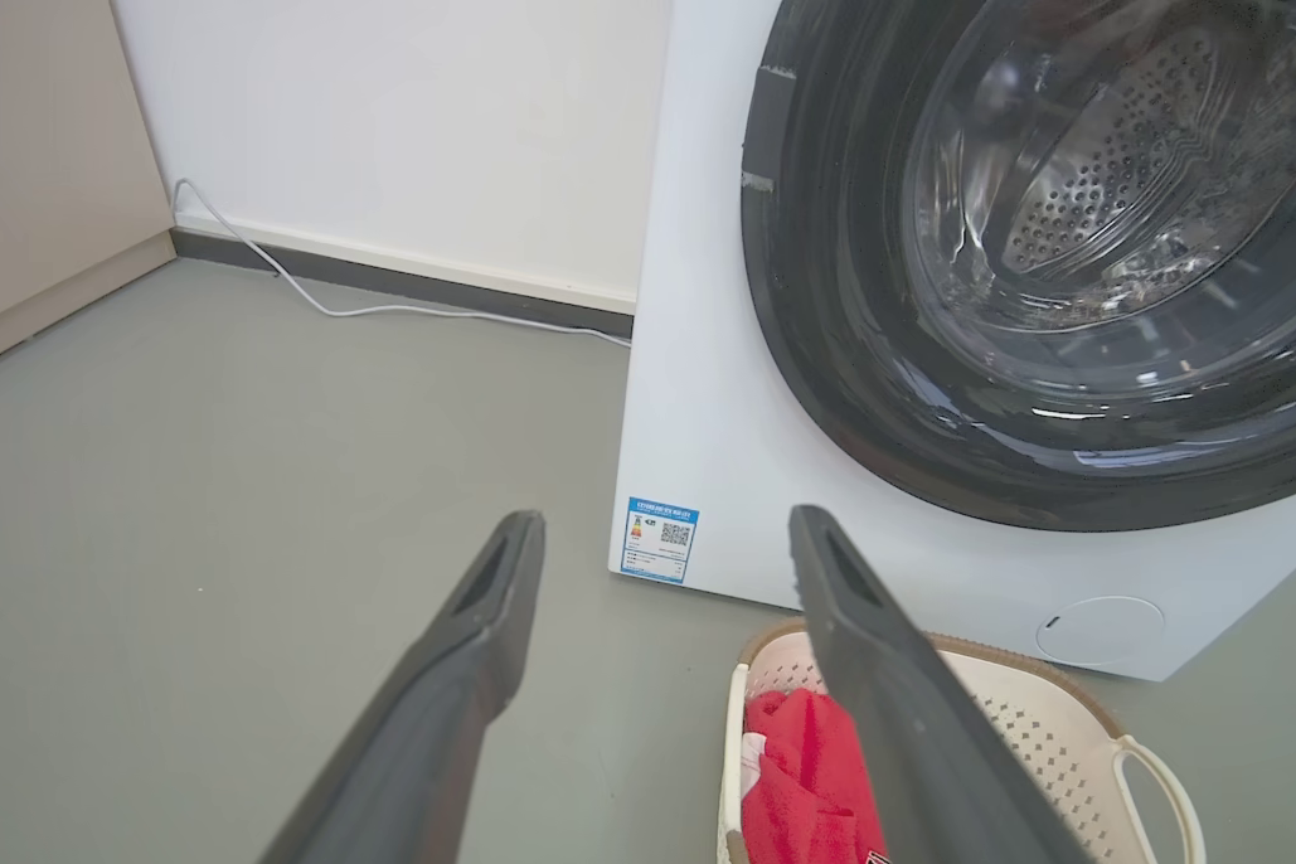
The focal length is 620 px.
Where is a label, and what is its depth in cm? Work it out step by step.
Position in the image: (658, 539)
Edges: (625, 534), (691, 548)
Size in pixels = √((691 − 625)² + (548 − 534)²) = 67 px
True size ≈ 6.5 cm
Depth = focal length × true size / size in pixels = 620 × 6.5 / 67 = 60.1 cm
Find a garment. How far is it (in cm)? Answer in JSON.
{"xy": [809, 816], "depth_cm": 39.1}
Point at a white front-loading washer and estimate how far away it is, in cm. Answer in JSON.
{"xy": [1061, 281], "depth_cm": 41.8}
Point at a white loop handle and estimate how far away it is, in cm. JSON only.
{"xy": [1195, 858], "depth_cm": 36.4}
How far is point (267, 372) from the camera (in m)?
0.88
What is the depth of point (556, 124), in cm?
94.5
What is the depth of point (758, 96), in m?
0.34
